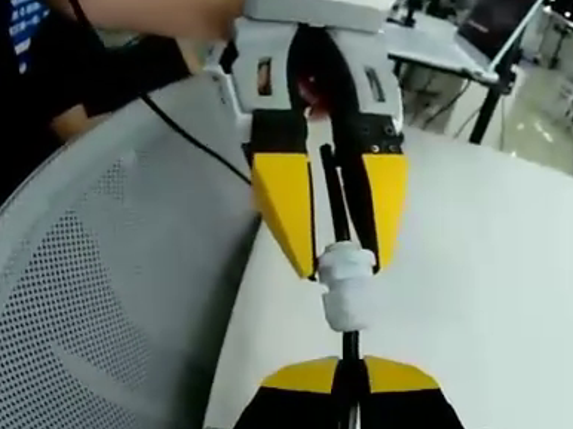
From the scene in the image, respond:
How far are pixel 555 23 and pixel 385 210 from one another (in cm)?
652.8

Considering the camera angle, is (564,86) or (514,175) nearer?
(514,175)

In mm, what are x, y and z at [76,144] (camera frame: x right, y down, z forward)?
(-153, -47, 185)

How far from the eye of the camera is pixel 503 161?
1.704 feet

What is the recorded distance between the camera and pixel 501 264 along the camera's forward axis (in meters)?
0.324

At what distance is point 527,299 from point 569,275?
0.119 metres

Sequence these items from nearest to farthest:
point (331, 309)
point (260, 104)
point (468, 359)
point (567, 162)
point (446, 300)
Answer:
point (331, 309), point (260, 104), point (468, 359), point (446, 300), point (567, 162)

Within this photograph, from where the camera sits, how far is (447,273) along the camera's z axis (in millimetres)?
313

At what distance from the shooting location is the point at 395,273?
12.28 inches

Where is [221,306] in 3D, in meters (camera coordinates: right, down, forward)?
(-0.064, 0.088, 0.291)

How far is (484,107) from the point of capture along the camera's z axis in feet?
2.018

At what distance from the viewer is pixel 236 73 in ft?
0.435

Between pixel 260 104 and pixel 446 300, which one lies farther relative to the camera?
pixel 446 300

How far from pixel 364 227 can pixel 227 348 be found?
7.07 inches

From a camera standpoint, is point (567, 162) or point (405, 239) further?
point (567, 162)

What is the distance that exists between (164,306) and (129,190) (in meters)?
0.094

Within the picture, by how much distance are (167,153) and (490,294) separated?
1.193 ft

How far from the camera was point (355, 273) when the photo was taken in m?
0.105

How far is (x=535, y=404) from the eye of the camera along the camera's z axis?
0.630 feet

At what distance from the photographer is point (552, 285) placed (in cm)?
29.7

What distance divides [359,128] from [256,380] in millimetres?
204

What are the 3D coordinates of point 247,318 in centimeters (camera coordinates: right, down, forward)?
(-3.7, 9.2, 26.8)

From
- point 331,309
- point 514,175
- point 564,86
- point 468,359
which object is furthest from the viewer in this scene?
point 564,86
